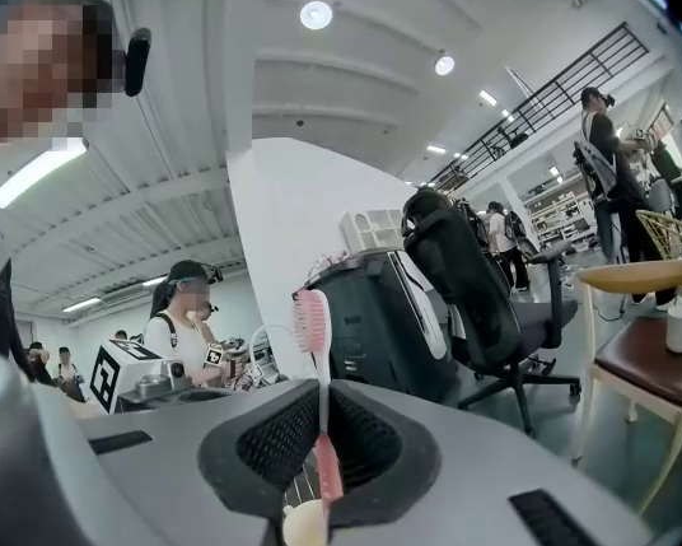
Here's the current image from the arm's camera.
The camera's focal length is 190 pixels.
**Question:** Identify the one closer to the camera: the point at (238, 196) or the point at (392, 273).
**Answer:** the point at (392, 273)

**Question:** Next: the point at (363, 213) or the point at (230, 410), which is closer to the camera?
**Answer:** the point at (230, 410)

**Question:** For the point at (290, 178) and the point at (356, 343), whose distance to the camera is larger?
**Answer:** the point at (290, 178)

